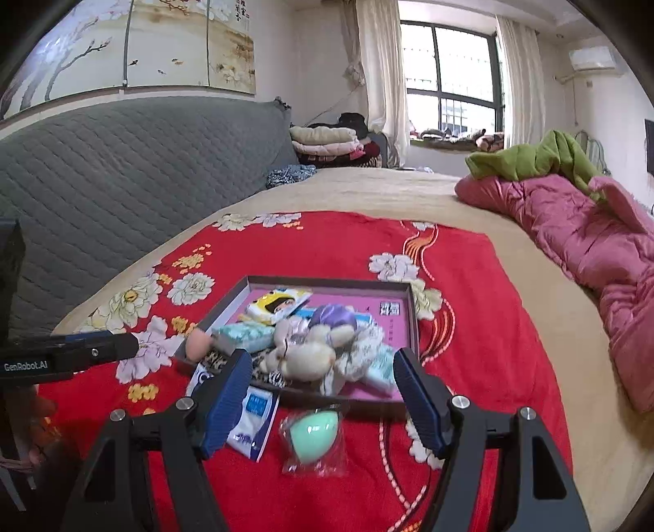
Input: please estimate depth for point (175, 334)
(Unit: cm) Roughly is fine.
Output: 37 centimeters.
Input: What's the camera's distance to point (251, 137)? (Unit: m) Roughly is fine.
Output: 1.19 meters.
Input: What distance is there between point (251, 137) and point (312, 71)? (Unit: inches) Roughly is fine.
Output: 69 inches.
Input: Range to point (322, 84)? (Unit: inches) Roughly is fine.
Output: 82 inches.
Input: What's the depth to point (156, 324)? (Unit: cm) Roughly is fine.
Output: 38 centimeters.
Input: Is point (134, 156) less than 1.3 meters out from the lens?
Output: Yes.
